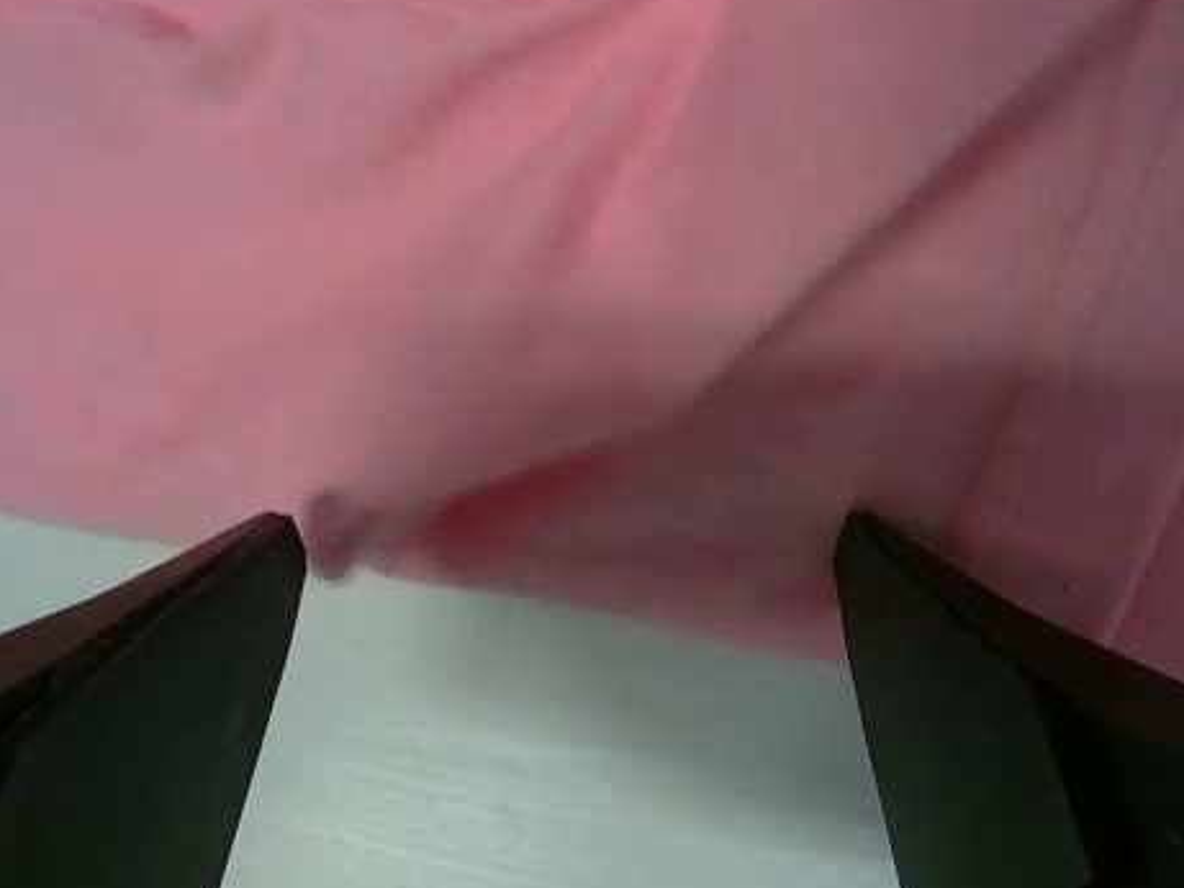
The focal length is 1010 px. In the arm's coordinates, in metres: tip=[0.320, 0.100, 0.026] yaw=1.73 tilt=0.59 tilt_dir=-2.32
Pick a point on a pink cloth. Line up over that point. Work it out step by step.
Pink cloth: at (563, 196)
Where the gripper would land: (584, 524)
Error right in the image ≈ -0.003 m
Error up in the image ≈ 0.049 m
Image right, in the arm's axes = (cos(yaw), sin(yaw)) = (cos(1.73), sin(1.73)) = (-0.159, 0.987)
Image up, in the arm's axes = (-sin(yaw), cos(yaw)) = (-0.987, -0.159)
Move = error right × image right + error up × image up = -0.003 × (-0.159, 0.987) + 0.049 × (-0.987, -0.159) = (-0.048, -0.011) m
Goal = tip + move = (0.320, 0.100) + (-0.048, -0.011) = (0.272, 0.089) m
Length of the move = √((-0.048)² + (-0.011)²) = 0.049 m
Lined up before moving (within 0.02 m)? 0.049 ≥ 0.02, so no
